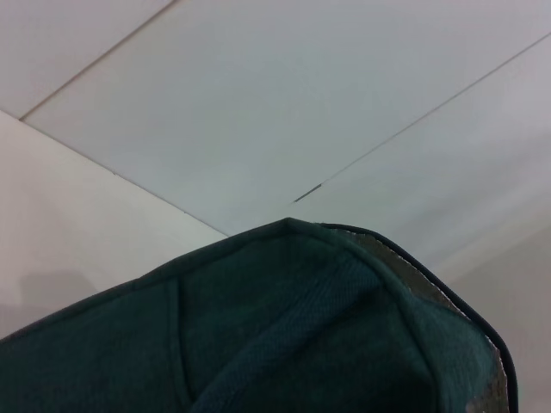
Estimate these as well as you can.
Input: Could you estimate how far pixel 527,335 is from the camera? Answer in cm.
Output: 163.6 cm.
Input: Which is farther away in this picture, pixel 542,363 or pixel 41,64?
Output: Pixel 542,363.
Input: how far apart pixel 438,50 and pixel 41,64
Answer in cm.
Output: 40.5 cm.
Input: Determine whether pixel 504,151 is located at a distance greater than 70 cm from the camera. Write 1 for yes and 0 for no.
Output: 1
